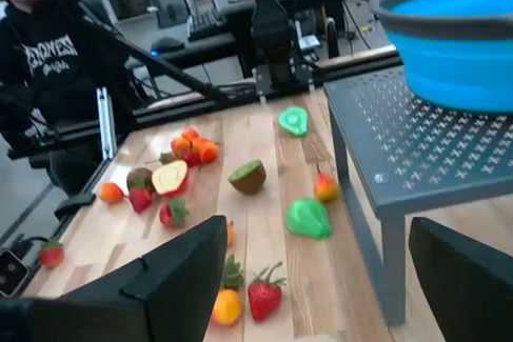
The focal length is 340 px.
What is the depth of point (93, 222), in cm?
50.0
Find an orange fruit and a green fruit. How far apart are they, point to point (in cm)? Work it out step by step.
Orange fruit: at (227, 312), depth ≈ 30.2 cm
Green fruit: at (292, 119), depth ≈ 59.0 cm
Difference in the image plane ≈ 22.4 cm
Depth difference = 59.0 - 30.2 = 28.8 cm
Total distance = √(difference in the image plane² + depth difference²) = √(22.4² + 28.8²) = 36.5 cm
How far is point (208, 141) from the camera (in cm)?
58.1
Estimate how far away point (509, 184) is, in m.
0.197
